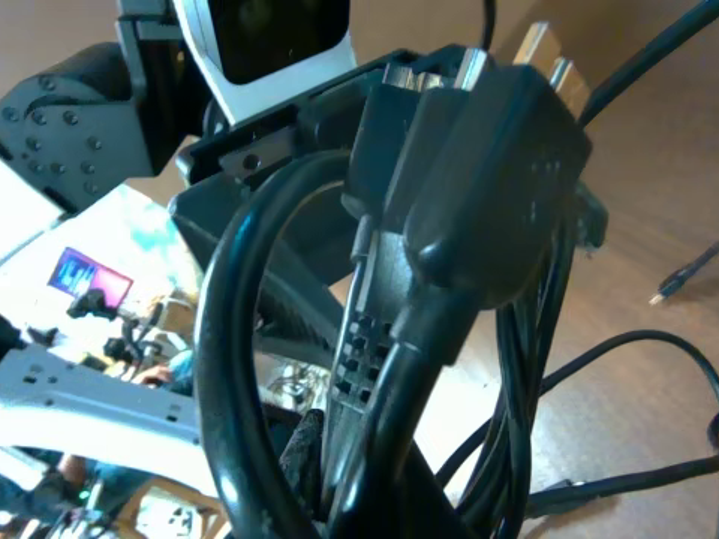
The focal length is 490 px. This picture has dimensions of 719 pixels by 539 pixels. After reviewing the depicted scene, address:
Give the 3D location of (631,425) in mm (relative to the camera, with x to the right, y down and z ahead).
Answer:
(192, 110, 338)

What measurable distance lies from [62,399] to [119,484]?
1.341 m

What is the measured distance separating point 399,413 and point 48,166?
0.780 feet

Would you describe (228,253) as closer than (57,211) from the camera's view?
Yes

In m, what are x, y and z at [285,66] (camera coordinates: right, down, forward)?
(-0.025, -0.069, 0.166)

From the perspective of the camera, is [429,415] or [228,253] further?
[429,415]

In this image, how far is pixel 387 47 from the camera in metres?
0.815

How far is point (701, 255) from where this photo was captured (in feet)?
1.180

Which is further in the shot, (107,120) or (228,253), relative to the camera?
(107,120)

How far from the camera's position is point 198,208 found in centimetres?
14.1

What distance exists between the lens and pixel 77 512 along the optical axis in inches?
54.72

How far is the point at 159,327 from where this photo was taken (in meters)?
2.384

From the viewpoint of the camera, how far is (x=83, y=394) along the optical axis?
37.2 cm

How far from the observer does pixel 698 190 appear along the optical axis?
0.390 meters

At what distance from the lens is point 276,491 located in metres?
0.062

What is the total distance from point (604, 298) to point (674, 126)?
0.183 metres

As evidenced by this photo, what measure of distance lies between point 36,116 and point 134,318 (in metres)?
2.377

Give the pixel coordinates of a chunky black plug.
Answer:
(468,150)
